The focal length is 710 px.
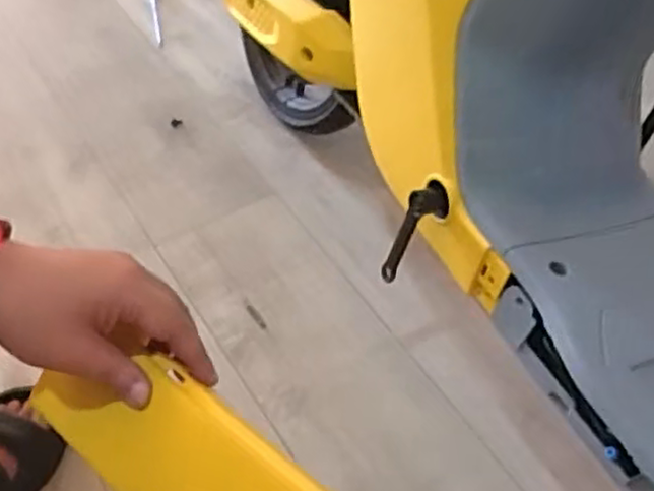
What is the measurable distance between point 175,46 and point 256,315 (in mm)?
566

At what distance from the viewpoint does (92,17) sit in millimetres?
1238

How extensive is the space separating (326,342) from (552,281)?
1.145ft

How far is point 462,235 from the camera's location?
67.8cm

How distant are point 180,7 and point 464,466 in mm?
945

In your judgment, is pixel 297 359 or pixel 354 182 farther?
pixel 354 182

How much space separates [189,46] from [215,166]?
0.308m

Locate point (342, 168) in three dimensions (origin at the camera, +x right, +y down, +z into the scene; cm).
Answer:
(2.2, -11.5, 107.2)

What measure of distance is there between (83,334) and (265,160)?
0.710 m

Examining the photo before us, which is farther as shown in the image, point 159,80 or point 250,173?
point 159,80

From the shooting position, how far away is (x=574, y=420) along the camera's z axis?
2.016ft

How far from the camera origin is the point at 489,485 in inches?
30.96

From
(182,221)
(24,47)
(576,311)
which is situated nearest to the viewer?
(576,311)

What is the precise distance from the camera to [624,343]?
0.584 meters

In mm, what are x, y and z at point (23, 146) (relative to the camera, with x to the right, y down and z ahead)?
(-471, -154, 1070)

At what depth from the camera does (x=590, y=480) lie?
82.1 cm

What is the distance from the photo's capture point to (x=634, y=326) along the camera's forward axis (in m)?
0.598

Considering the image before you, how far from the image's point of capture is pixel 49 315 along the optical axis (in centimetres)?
36.1

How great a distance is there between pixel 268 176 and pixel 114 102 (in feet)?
0.981

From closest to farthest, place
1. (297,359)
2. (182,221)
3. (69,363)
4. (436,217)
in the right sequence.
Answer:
(69,363), (436,217), (297,359), (182,221)

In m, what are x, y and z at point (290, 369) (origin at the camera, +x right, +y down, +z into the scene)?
(-0.045, 0.154, 0.877)

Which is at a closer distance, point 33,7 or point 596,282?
point 596,282

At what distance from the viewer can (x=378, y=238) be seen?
980mm
